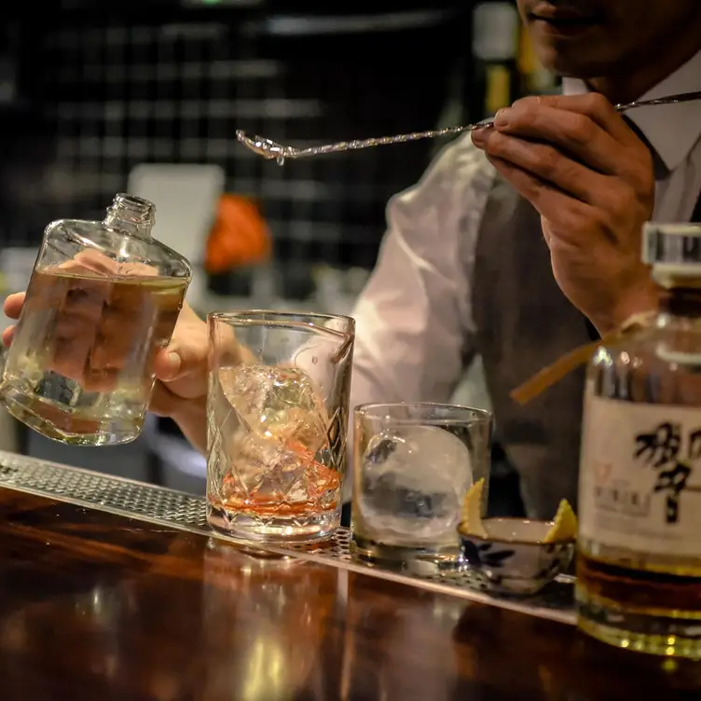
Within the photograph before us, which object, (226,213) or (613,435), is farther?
(226,213)

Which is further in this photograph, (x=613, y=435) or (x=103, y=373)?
(x=103, y=373)

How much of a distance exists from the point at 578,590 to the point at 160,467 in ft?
6.95

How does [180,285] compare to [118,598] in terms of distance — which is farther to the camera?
[180,285]

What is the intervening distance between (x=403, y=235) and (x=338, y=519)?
2.31 ft

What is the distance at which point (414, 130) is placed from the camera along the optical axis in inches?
104

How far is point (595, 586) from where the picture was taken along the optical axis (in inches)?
20.6

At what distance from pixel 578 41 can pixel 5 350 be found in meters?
0.70

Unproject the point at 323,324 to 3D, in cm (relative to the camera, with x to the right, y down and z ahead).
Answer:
(-2, -2, 77)

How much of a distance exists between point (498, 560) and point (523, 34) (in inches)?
78.8

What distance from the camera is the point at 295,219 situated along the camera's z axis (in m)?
2.88

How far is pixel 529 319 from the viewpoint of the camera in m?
1.28

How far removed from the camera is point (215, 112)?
9.83 ft

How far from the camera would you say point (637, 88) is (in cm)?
114

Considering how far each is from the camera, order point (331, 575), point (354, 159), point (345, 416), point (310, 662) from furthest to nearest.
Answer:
point (354, 159) → point (345, 416) → point (331, 575) → point (310, 662)

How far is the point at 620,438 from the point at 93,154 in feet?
9.77

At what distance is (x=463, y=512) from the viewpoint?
63 centimetres

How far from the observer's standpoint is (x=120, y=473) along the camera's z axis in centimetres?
264

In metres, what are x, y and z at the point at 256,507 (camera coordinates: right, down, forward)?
(-0.07, 0.12, 0.73)

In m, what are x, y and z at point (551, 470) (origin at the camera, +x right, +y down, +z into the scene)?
(0.27, 0.16, 1.27)

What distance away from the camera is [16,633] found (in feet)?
1.67

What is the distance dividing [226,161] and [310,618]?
258 cm

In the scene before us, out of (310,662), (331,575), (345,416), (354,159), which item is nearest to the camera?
(310,662)
